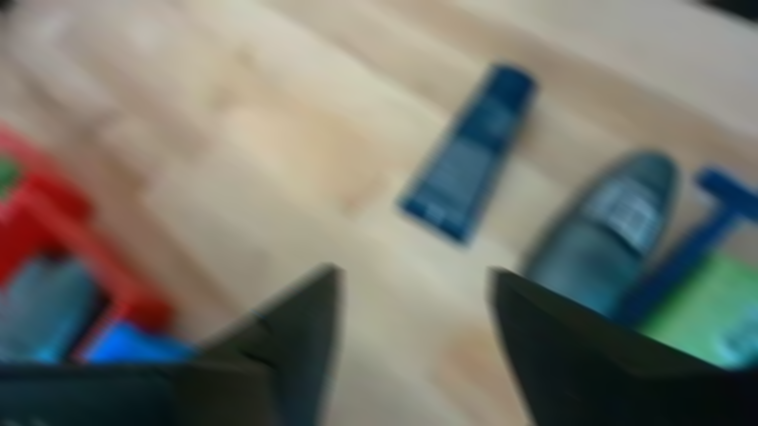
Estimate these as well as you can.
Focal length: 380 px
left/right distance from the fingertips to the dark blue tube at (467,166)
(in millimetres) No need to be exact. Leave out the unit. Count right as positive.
40
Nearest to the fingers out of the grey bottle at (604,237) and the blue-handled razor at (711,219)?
grey bottle
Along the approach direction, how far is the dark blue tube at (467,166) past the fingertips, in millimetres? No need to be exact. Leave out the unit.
127
